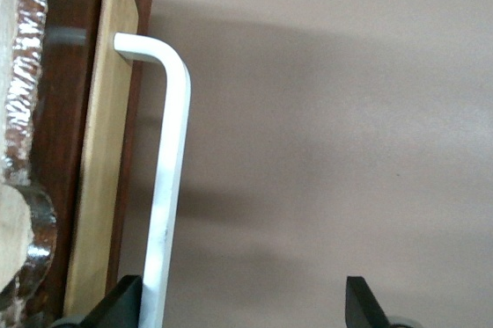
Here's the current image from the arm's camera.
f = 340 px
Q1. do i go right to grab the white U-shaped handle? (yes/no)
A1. no

